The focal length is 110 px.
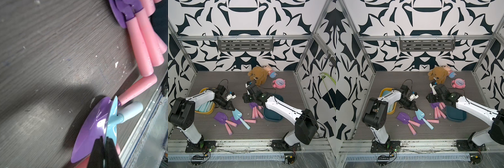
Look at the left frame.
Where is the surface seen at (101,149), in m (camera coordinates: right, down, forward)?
(0.013, 0.045, 0.079)

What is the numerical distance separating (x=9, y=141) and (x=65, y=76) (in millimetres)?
77

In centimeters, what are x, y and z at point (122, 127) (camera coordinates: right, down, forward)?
(9.2, 9.5, 24.0)

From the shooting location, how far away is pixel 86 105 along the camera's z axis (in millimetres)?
161

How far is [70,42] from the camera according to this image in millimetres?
128

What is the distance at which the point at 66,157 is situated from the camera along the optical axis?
0.158m

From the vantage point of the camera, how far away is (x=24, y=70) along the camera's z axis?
0.109m

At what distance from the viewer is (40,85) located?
0.391 feet

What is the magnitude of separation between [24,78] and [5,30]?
0.038m

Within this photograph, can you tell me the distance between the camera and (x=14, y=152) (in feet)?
0.389

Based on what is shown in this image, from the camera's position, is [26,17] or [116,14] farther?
[116,14]

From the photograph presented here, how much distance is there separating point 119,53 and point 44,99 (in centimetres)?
13.7

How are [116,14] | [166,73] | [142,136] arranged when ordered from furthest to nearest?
[166,73] > [142,136] > [116,14]

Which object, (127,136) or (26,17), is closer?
(26,17)

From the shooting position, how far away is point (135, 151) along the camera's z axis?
11.96 inches

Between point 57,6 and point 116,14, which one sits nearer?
point 57,6

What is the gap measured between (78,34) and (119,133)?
0.692 feet

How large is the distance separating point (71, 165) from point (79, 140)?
0.054 metres

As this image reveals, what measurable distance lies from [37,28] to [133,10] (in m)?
0.145

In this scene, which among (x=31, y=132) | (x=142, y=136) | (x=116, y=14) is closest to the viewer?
(x=31, y=132)

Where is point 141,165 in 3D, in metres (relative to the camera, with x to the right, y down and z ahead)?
(0.217, 0.285, 0.373)

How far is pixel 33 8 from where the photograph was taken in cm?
10.3

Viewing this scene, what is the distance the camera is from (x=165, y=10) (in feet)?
0.624
